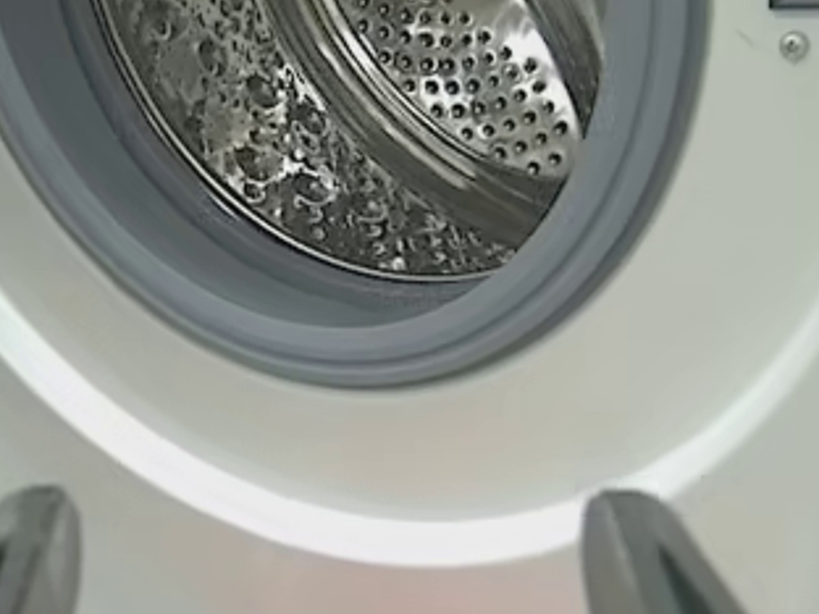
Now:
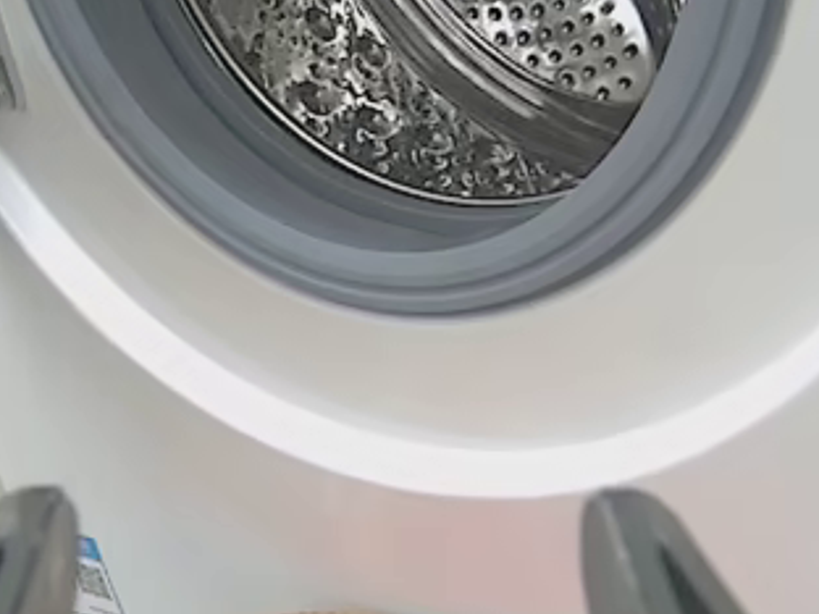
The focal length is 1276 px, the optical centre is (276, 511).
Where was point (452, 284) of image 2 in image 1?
[381, 359]
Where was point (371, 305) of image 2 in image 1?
[297, 376]
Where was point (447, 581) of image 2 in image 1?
out of view
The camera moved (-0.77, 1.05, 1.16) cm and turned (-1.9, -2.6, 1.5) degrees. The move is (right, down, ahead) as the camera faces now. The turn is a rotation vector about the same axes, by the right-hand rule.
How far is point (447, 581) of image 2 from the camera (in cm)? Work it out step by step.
Match in image 1: out of view, so can't triangulate
Depth ≈ 59.9 cm
